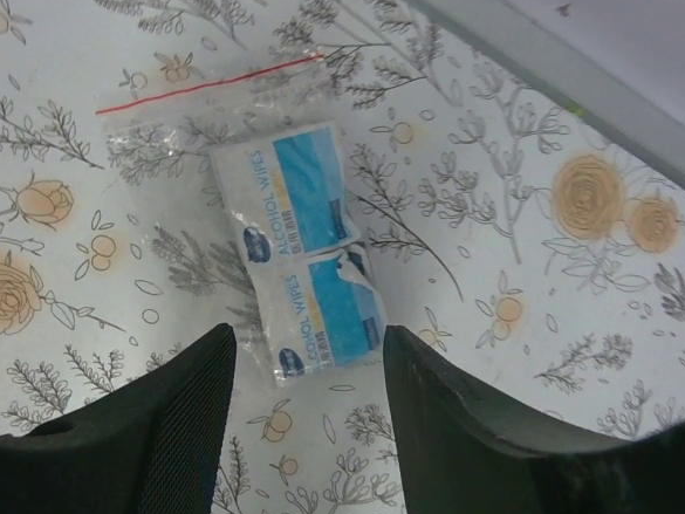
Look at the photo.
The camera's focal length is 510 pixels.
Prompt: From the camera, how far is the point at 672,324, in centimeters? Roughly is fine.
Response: Roughly 26 cm.

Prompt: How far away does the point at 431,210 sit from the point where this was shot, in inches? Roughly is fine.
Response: 9 in.

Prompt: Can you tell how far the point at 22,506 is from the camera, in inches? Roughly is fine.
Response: I'd say 2 in.

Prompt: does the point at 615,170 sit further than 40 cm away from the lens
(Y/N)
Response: N

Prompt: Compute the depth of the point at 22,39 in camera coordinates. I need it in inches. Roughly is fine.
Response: Estimated at 7 in.

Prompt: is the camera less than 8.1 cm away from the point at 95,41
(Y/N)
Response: N

